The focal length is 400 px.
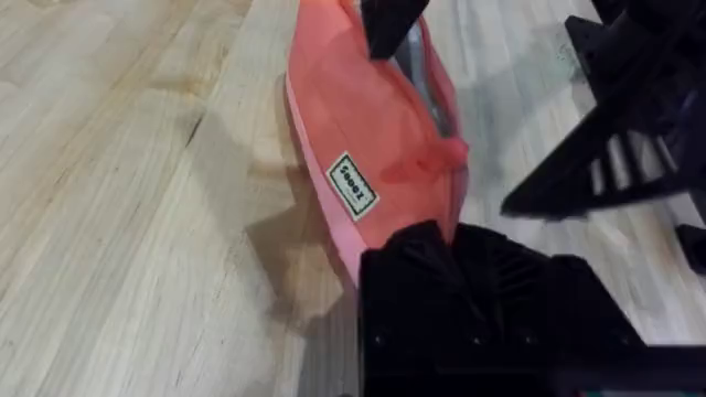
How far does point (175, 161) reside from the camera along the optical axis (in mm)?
271

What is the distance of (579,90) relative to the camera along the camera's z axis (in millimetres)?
449

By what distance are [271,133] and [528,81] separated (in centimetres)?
29.6

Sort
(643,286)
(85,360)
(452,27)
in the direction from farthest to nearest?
(452,27) > (643,286) > (85,360)

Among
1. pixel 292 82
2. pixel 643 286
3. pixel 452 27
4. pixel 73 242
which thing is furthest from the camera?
pixel 452 27

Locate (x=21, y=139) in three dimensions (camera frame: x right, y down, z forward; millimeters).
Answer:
(-207, -40, 253)

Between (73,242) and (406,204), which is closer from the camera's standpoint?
(406,204)

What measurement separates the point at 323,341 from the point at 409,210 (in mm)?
90

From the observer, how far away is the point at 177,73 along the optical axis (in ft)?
1.039

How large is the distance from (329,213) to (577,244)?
0.691 ft

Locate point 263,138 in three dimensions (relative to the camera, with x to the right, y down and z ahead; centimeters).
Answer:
(-6.5, -4.8, 30.0)

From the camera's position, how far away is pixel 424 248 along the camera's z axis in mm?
158

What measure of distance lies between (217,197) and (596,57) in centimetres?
45.9

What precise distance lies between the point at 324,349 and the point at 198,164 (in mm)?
148

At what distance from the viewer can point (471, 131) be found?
363 millimetres

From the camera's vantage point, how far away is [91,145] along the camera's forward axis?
0.861 ft

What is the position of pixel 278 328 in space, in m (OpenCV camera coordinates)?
(-0.040, 0.070, 0.225)

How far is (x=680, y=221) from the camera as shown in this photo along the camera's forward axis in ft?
1.189

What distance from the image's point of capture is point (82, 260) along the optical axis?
0.220m

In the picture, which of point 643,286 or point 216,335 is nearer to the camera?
point 216,335

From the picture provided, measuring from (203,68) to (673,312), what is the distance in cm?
40.9

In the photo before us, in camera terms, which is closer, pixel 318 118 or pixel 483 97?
pixel 318 118

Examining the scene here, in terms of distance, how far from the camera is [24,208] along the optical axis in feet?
0.750
